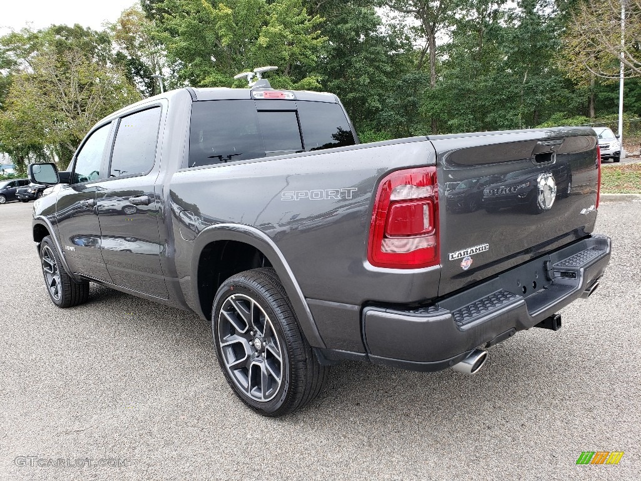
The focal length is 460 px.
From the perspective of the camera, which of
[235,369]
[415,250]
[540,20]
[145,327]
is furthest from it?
[540,20]

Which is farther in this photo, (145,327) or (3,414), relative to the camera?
(145,327)

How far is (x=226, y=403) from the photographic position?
2.82 m

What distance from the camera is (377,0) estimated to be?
30.8 m

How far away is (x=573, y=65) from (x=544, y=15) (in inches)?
676

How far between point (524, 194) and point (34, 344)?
13.3 feet

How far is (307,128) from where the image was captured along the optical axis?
3580mm

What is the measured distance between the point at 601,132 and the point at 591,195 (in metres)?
20.4

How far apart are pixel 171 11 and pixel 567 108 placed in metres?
28.2

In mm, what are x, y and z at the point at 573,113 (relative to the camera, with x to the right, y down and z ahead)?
(19025, -9524, 34344)

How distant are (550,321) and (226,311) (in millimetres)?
1824

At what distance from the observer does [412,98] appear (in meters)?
32.9

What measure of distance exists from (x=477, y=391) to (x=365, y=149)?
1708 mm

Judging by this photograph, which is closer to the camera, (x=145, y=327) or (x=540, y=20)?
(x=145, y=327)

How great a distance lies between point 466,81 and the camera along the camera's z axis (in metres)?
32.8

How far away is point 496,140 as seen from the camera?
210cm

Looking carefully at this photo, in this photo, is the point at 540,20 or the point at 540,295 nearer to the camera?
the point at 540,295

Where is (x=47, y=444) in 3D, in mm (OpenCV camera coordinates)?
(-1489, 1110, 2490)

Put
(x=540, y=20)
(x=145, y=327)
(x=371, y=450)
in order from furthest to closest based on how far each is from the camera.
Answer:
1. (x=540, y=20)
2. (x=145, y=327)
3. (x=371, y=450)

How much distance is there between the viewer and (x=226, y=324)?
2.79 meters

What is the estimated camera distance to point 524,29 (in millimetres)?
30062

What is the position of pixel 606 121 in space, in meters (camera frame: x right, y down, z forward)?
(20.06, -8.33, 32.09)

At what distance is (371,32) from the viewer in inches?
1176
